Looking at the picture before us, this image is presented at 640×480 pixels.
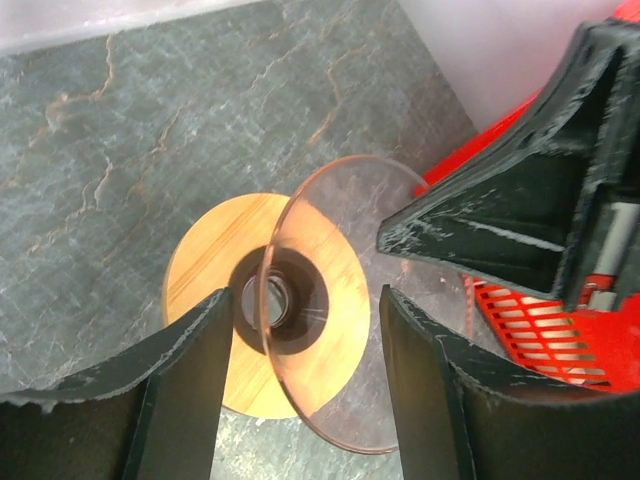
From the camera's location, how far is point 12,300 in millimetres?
286

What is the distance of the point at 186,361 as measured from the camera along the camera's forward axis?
8.8 centimetres

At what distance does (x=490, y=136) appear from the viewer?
411mm

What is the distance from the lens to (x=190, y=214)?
1.210 feet

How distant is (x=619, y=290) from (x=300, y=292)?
0.463ft

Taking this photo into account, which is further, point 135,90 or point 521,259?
point 135,90

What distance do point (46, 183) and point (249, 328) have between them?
21.4cm

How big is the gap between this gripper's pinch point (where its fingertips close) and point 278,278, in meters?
0.080

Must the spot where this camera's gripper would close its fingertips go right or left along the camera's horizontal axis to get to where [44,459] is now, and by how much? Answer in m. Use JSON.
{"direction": "left", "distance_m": 0.026}

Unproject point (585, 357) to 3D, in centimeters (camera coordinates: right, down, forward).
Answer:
(27.5, 12.2, 44.9)

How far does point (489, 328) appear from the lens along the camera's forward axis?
53.0 centimetres

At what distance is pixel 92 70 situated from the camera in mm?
357

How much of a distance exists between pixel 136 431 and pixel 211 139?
365mm

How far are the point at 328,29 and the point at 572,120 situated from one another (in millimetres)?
441

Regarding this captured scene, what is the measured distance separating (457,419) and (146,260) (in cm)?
31.3

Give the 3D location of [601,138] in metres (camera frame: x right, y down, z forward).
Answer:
(0.094, -0.034, 0.145)

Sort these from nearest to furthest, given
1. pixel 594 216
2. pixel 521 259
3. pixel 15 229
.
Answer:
pixel 594 216 → pixel 521 259 → pixel 15 229

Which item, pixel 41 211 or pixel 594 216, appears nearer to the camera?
pixel 594 216

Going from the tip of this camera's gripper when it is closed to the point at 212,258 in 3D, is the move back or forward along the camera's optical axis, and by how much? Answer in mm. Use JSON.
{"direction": "forward", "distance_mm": 67}

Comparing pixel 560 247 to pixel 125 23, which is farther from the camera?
pixel 125 23

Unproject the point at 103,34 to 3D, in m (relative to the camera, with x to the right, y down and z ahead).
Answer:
(-0.189, -0.179, 0.370)

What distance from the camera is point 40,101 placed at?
12.93 inches

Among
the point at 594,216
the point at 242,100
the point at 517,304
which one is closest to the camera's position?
the point at 594,216

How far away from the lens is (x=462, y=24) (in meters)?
0.607

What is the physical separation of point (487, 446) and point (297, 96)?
17.78 inches

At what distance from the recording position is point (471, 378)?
7.2 centimetres

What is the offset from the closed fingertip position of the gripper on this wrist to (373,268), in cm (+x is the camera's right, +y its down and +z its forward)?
(3.5, -0.3, 9.5)
